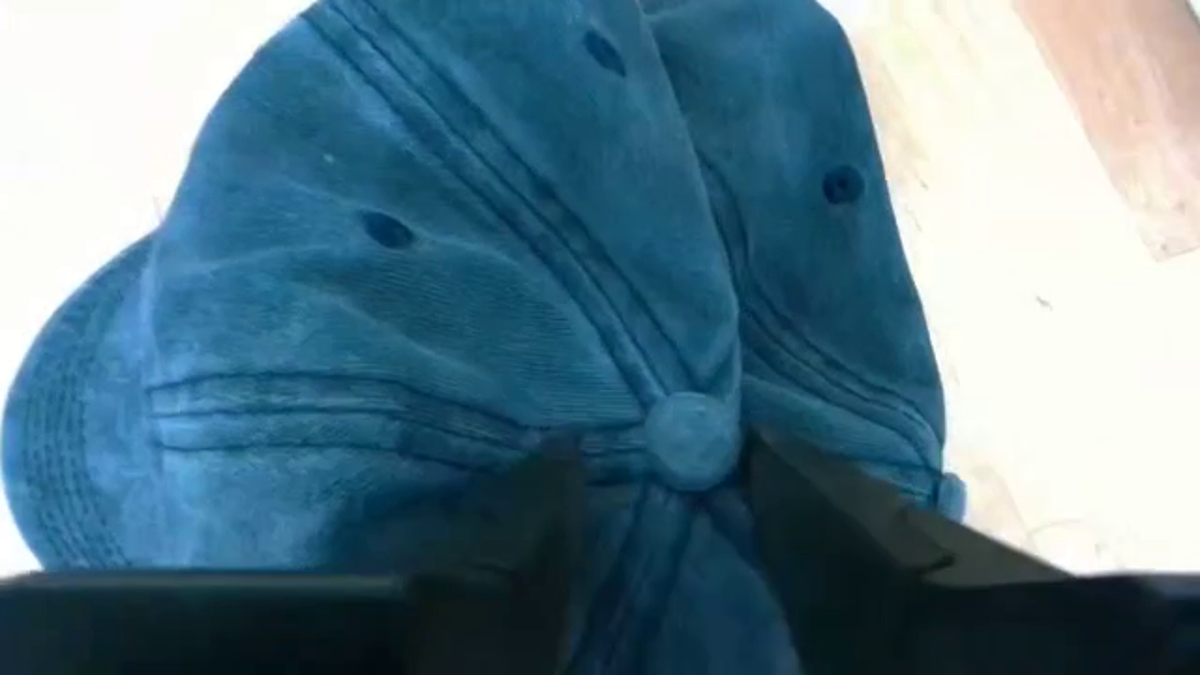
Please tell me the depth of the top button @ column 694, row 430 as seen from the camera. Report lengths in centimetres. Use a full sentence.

The depth of the top button @ column 694, row 430 is 10 cm.

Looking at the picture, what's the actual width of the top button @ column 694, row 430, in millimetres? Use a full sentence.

Side to side, the width of the top button @ column 694, row 430 is about 16 mm.

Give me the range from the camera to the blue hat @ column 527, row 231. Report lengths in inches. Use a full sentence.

The blue hat @ column 527, row 231 sits 4 in from the camera.

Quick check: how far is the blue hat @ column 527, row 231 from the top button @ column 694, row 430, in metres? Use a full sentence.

As the crow flies, the blue hat @ column 527, row 231 to the top button @ column 694, row 430 is 0.05 m.

